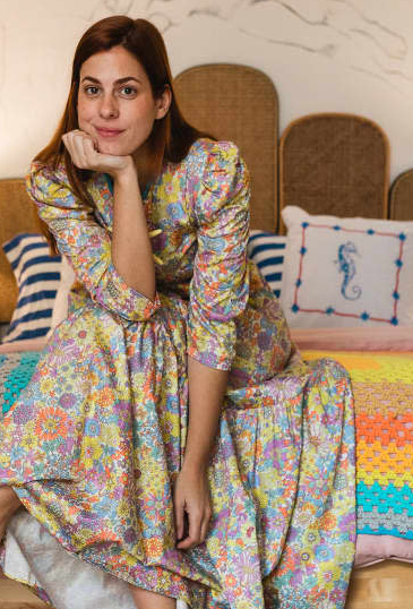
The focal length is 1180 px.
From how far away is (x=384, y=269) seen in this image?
363 centimetres

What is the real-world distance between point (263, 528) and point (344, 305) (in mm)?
1414

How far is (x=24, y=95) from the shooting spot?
431 cm

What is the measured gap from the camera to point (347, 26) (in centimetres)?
435

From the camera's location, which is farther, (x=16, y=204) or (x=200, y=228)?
(x=16, y=204)

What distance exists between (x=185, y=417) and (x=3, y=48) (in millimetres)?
2520

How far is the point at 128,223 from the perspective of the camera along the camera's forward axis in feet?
6.90

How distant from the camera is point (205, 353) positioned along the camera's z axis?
211 centimetres

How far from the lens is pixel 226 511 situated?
2181 mm

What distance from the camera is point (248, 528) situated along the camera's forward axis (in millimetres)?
2167

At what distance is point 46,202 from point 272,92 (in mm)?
2262

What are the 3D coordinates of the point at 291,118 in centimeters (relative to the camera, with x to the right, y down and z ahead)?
(31, -68, 434)

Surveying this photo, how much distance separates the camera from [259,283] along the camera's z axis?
2387mm

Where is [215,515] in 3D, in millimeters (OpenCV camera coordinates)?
(16, 388, 2188)

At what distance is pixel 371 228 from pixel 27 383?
5.71 ft

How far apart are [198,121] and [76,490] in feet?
8.03

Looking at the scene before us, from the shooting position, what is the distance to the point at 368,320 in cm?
353

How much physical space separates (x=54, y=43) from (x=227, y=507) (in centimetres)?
257

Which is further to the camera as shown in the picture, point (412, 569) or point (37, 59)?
point (37, 59)

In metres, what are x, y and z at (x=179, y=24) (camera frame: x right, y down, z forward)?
(-0.10, -1.03, 4.32)

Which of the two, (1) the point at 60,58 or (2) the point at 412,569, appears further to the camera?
(1) the point at 60,58
